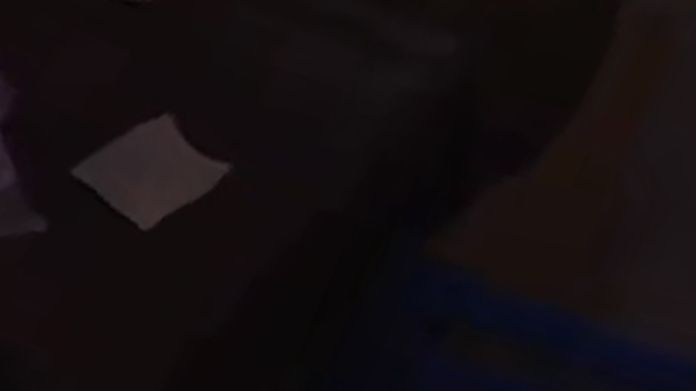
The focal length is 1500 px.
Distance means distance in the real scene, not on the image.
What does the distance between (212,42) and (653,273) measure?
24.95 inches

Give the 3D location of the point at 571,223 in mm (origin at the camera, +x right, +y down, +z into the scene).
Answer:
(238, 29, 1636)

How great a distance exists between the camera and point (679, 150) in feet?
5.285

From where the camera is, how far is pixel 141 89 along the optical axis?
146.4 centimetres

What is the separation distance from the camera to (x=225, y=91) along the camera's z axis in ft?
5.066

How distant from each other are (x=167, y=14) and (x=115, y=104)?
18.2 centimetres

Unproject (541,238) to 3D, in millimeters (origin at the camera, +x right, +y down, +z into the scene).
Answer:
(207, 46, 1644)

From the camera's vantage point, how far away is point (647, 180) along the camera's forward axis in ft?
5.358

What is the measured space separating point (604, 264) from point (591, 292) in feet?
0.138

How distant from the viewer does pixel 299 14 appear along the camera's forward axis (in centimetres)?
128.1

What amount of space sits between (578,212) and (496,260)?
0.102 metres

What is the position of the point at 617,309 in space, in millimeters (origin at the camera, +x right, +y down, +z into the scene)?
(306, 130, 1759)

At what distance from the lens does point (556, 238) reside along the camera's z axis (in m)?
1.646

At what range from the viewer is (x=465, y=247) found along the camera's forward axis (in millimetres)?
1623

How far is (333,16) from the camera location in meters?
1.293

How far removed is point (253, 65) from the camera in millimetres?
1513
